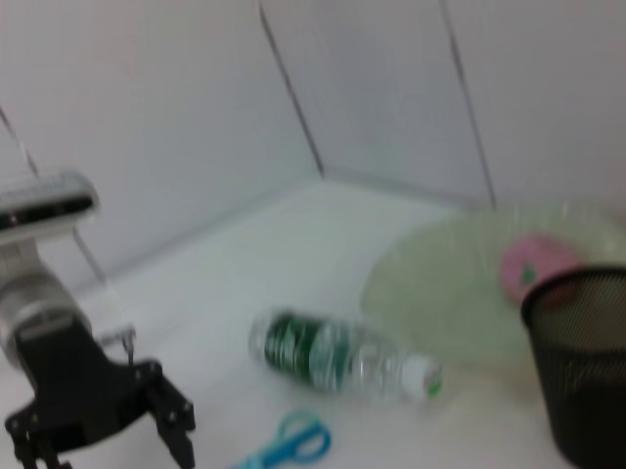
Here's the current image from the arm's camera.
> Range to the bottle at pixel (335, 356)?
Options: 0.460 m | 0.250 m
0.460 m
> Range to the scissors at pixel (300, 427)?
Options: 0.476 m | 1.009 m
0.476 m
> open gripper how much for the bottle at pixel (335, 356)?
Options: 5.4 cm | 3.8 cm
5.4 cm
